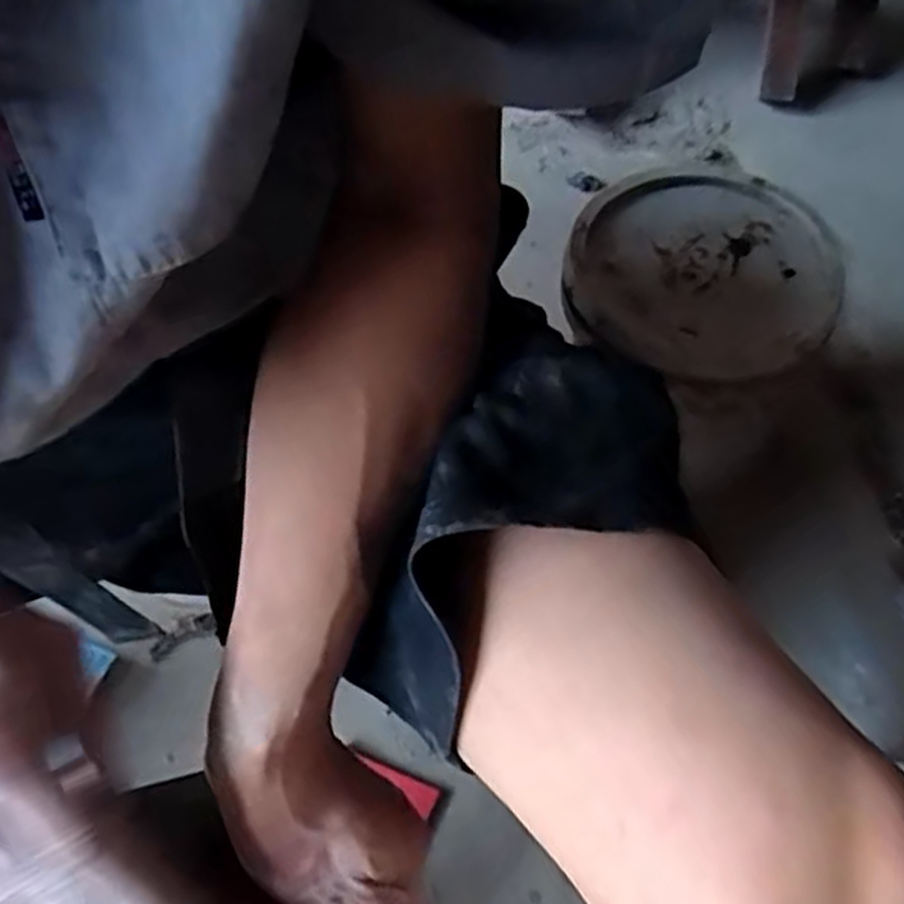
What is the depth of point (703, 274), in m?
0.57
